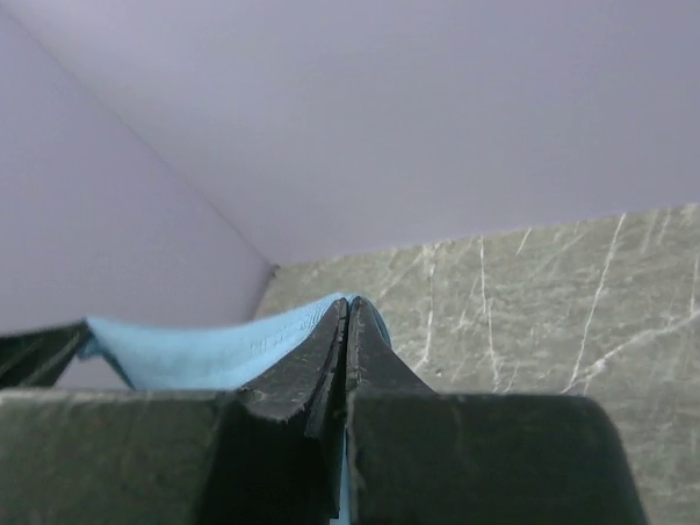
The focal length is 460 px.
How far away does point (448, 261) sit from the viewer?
2.829 ft

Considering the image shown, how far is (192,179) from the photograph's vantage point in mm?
1017

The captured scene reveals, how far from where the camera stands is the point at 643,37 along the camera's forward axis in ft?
1.687

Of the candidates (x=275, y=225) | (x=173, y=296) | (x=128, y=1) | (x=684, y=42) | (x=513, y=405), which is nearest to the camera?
(x=513, y=405)

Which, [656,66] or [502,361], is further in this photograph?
[502,361]

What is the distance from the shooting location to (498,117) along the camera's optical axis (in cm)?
65.7

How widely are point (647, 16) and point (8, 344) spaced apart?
719mm

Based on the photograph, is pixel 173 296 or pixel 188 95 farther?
pixel 173 296

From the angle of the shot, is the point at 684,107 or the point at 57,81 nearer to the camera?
the point at 684,107

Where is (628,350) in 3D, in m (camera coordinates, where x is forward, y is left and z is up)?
(0.586, -0.368, -0.116)

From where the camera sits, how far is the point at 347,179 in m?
0.864

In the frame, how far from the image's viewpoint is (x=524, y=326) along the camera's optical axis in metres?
0.692

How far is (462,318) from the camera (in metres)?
0.765

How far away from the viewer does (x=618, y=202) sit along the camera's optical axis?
2.334 feet

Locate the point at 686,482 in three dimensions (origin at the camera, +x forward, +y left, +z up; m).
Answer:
(0.473, -0.360, -0.236)

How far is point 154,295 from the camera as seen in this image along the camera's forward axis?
0.948m

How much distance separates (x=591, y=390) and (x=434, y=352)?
0.244 metres

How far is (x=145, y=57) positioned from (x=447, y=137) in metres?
0.526

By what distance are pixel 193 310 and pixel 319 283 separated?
0.284 metres

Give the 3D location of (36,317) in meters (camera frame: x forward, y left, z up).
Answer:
(0.777, 0.524, -0.092)

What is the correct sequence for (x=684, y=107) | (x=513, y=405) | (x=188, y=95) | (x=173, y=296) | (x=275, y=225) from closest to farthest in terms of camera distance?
(x=513, y=405)
(x=684, y=107)
(x=188, y=95)
(x=173, y=296)
(x=275, y=225)

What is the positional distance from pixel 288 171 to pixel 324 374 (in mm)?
843

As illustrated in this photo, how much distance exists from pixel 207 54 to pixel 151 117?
0.235 meters
